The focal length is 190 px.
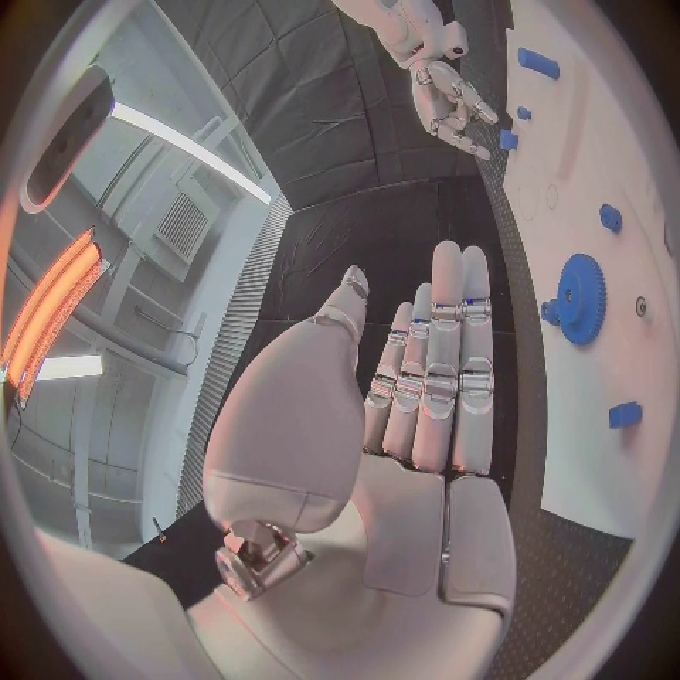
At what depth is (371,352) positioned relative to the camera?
0.76 metres

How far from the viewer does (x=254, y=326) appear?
1.16m

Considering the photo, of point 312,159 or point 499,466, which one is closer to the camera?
point 499,466

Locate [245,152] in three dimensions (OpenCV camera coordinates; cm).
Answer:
(-139.3, -219.2, 204.4)

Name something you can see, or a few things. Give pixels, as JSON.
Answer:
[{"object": "gear", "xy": [578, 301]}]

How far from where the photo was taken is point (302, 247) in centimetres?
115.8

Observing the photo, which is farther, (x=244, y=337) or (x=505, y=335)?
(x=244, y=337)

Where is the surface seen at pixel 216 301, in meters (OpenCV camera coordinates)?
(-1.118, -0.292, 1.472)

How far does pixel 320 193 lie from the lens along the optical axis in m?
1.17

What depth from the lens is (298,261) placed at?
1.14 meters

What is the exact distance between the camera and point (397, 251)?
2.783 feet

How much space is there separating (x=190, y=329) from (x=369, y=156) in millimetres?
1878

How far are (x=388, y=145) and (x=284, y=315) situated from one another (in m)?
0.96

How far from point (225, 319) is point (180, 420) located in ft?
2.60

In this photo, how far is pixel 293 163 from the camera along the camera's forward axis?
100.4 cm

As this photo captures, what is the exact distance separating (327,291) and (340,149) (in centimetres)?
67.5

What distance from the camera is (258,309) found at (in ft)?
3.88

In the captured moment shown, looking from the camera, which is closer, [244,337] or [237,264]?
[244,337]
